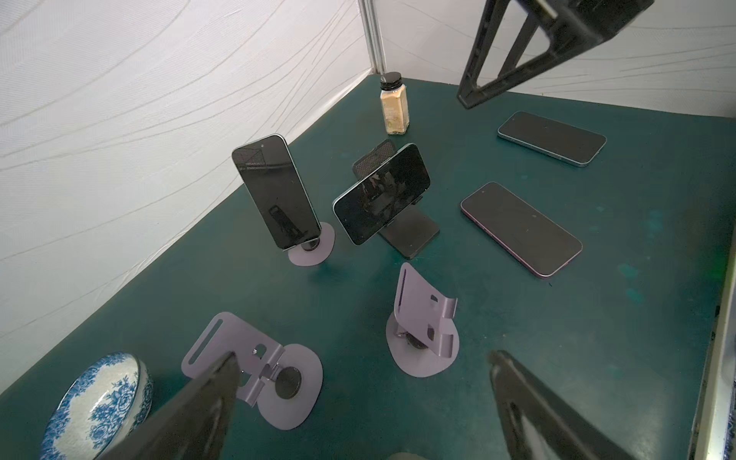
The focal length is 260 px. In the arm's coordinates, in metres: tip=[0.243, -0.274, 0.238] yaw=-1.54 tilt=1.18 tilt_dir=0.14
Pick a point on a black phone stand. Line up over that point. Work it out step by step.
Black phone stand: at (413, 232)
Going straight down, the gripper lands at: (417, 422)
Gap right in the image ≈ 0.025 m
Gap up in the image ≈ 0.217 m
Image right, in the arm's axes = (cos(yaw), sin(yaw)) = (cos(-1.54), sin(-1.54)) = (0.031, -1.000)
Image up, in the arm's axes = (-sin(yaw), cos(yaw)) = (1.000, 0.031)
Move = gap right * image right + gap up * image up = 0.025 * (0.031, -1.000) + 0.217 * (1.000, 0.031) = (0.218, -0.018) m
Goal = tip + move = (0.243, -0.274) + (0.218, -0.018) = (0.461, -0.292) m
Length of the move = sqrt(0.218^2 + (-0.018)^2) = 0.219 m
Lined up before moving (within 0.02 m)? 0.219 >= 0.02, so no
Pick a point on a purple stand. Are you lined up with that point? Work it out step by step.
Purple stand: at (313, 252)
Going straight down, the gripper lands at: (417, 422)
Gap right in the image ≈ -0.140 m
Gap up in the image ≈ 0.218 m
Image right, in the arm's axes = (cos(yaw), sin(yaw)) = (cos(-1.54), sin(-1.54)) = (0.031, -1.000)
Image up, in the arm's axes = (-sin(yaw), cos(yaw)) = (1.000, 0.031)
Move = gap right * image right + gap up * image up = -0.140 * (0.031, -1.000) + 0.218 * (1.000, 0.031) = (0.214, 0.147) m
Goal = tip + move = (0.243, -0.274) + (0.214, 0.147) = (0.457, -0.127) m
Length of the move = sqrt(0.214^2 + 0.147^2) = 0.260 m
Lined up (within 0.02 m)? 0.260 >= 0.02, so no
